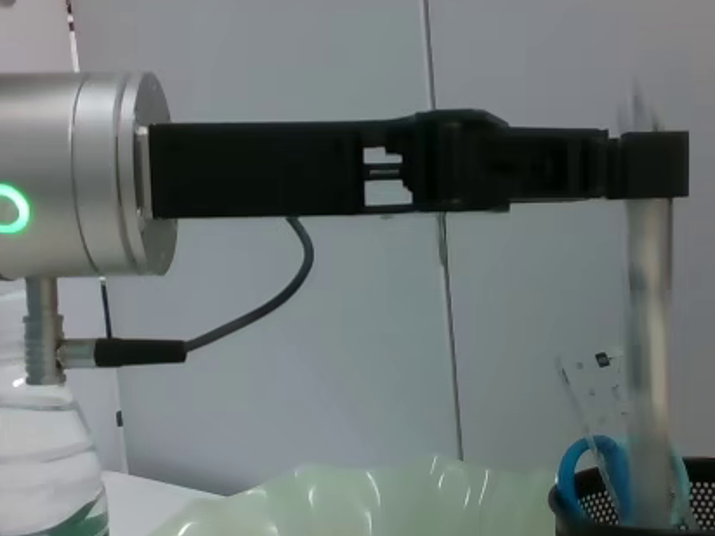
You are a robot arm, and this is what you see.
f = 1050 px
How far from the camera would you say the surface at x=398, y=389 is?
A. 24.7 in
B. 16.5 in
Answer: A
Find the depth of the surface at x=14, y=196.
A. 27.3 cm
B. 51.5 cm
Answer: A
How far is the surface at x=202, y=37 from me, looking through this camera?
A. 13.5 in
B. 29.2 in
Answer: B
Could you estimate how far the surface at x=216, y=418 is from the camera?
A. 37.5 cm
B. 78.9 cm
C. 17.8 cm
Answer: B
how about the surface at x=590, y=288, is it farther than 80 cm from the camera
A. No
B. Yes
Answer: A
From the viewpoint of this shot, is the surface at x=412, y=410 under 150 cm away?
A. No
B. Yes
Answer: B
